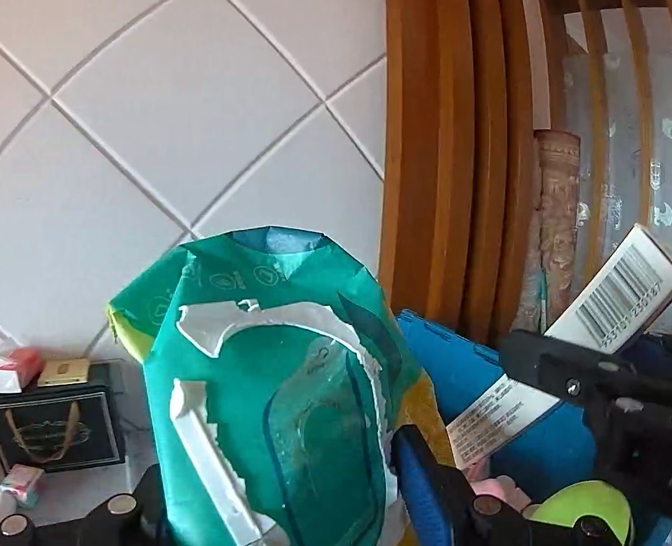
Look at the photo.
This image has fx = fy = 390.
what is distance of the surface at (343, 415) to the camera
around 0.092 meters
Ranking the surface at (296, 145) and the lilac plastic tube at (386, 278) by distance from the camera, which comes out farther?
not found
